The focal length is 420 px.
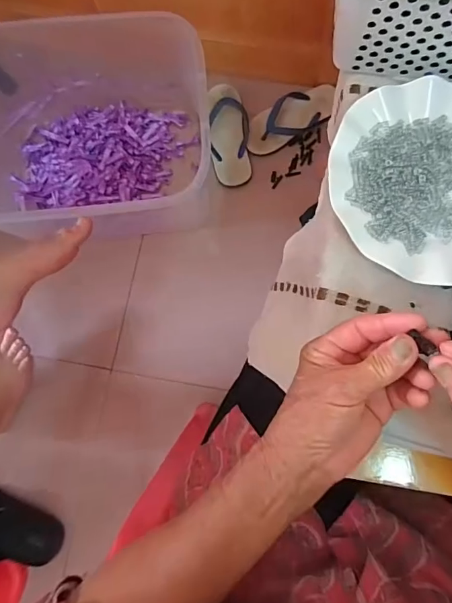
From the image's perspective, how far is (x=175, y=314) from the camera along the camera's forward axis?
898mm

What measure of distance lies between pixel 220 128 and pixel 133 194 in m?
0.234

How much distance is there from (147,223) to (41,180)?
0.236 m

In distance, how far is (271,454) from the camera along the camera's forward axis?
0.969 ft

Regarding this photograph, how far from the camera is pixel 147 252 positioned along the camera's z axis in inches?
34.87

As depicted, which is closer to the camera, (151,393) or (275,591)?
(275,591)

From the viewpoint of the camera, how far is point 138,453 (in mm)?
876

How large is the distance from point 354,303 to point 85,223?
44.8 cm

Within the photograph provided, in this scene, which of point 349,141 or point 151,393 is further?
point 151,393

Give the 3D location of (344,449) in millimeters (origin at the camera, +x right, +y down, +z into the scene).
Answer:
(82, 100, 295)

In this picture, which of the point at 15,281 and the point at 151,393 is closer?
the point at 15,281

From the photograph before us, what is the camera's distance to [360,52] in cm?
33.8

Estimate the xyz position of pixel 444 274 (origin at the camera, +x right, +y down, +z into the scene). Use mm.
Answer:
(181, -23, 332)

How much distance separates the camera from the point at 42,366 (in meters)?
0.832

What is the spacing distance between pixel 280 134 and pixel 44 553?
91.6 centimetres

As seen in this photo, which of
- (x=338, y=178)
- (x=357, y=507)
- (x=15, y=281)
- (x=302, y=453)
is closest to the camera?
(x=302, y=453)

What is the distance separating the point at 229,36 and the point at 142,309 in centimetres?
57.1

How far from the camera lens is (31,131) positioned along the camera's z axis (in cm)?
91.6

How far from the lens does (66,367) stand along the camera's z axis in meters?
0.851

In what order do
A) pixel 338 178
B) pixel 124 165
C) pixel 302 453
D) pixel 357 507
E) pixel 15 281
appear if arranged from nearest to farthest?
pixel 302 453 < pixel 338 178 < pixel 357 507 < pixel 15 281 < pixel 124 165

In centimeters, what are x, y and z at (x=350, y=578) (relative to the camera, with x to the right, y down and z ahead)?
(9.5, 20.6, 33.5)

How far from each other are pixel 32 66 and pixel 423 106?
0.907 m

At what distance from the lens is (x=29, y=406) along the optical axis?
0.855 m
